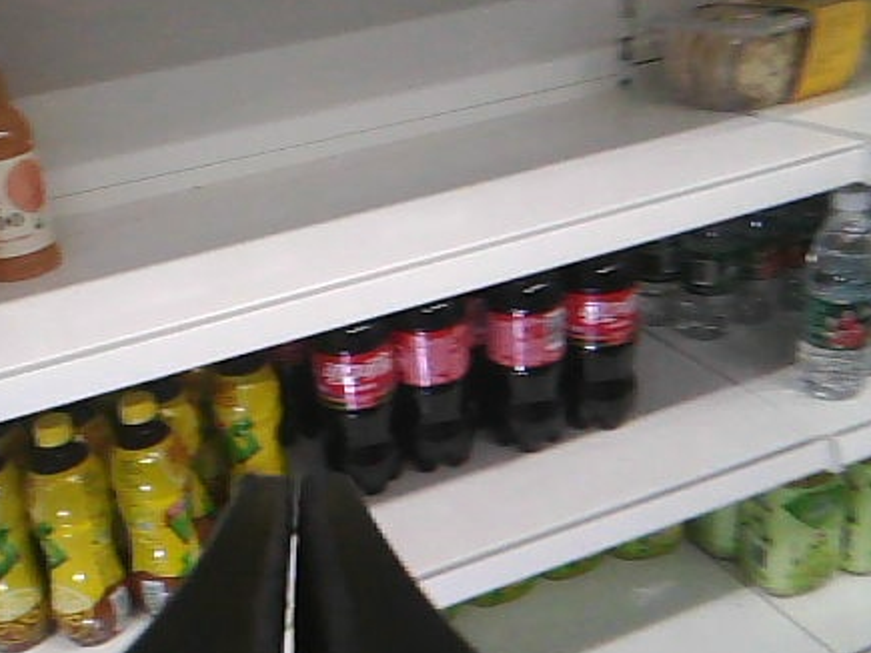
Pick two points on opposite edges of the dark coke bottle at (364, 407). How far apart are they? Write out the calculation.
True span ≈ 6.4 cm
Edge pixels: (325, 413), (390, 404)
Span in pixels = √((390 − 325)² + (413 − 404)²) = 66 px
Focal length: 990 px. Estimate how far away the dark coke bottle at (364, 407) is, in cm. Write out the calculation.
Depth = focal length × true span / span in pixels = 990 × 6.4 / 66 = 96.0 cm
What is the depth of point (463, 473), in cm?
101.3
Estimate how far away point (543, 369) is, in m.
0.99
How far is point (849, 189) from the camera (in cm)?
99.8
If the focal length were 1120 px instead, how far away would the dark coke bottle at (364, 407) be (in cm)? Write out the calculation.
Depth = focal length × true span / span in pixels = 1120 × 6.4 / 66 = 108.6 cm
